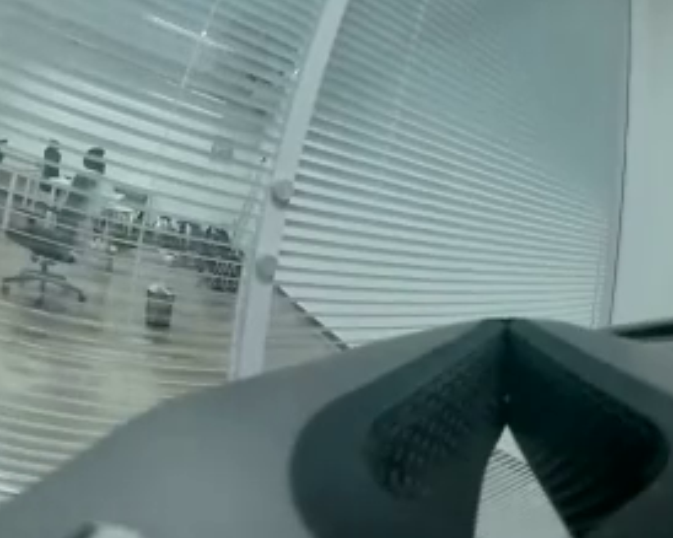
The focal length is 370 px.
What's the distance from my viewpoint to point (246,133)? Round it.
~51 centimetres
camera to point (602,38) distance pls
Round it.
~78 centimetres
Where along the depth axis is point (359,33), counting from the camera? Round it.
~54 centimetres
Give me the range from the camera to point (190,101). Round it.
~47 centimetres
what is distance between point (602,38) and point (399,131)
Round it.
~85 centimetres
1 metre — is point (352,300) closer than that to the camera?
Yep
